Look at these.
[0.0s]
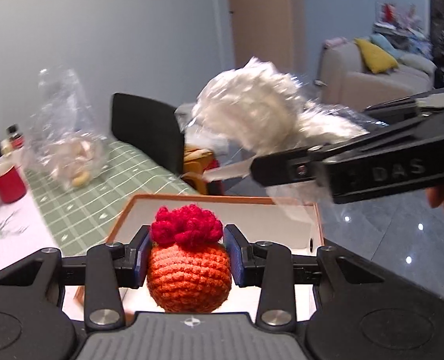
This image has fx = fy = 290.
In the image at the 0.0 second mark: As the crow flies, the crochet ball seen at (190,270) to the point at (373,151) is 3 in.
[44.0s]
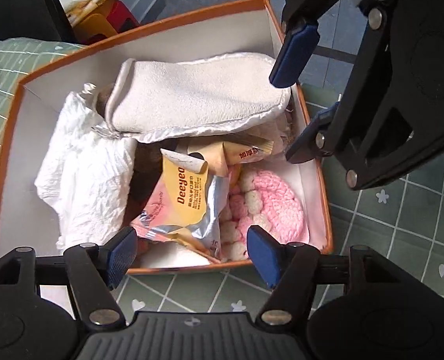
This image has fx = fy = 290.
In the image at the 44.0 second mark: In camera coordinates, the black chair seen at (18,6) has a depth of 18 in.
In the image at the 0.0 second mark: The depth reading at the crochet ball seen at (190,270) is 5 in.
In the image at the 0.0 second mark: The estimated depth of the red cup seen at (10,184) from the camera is 25 in.
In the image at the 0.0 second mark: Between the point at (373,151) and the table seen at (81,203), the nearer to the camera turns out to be the point at (373,151).
